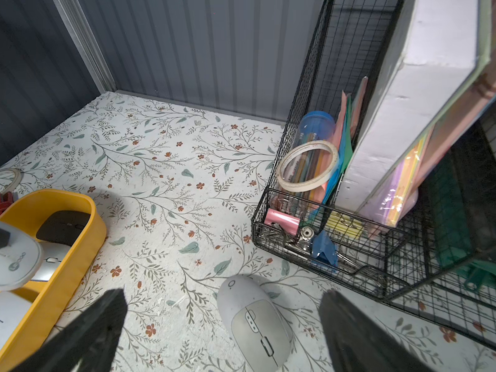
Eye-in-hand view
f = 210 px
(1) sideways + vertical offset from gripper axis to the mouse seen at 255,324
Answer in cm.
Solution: Move the gripper 3.4 cm right and 15.9 cm down.
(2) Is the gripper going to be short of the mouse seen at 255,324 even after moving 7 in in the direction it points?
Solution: no
